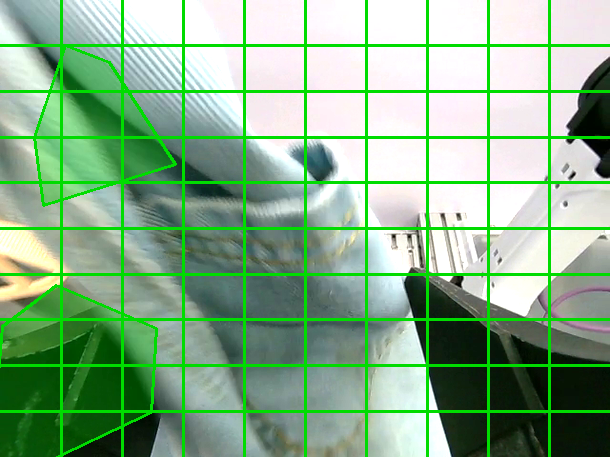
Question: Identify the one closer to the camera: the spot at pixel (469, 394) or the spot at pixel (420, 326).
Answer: the spot at pixel (469, 394)

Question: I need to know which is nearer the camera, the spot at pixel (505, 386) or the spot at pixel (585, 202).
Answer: the spot at pixel (505, 386)

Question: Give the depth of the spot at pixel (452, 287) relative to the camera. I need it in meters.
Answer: 0.121 m

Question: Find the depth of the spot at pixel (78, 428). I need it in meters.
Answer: 0.075 m

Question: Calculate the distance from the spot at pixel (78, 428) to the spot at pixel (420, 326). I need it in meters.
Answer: 0.111 m

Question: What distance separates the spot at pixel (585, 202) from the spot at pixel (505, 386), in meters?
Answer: 0.277 m

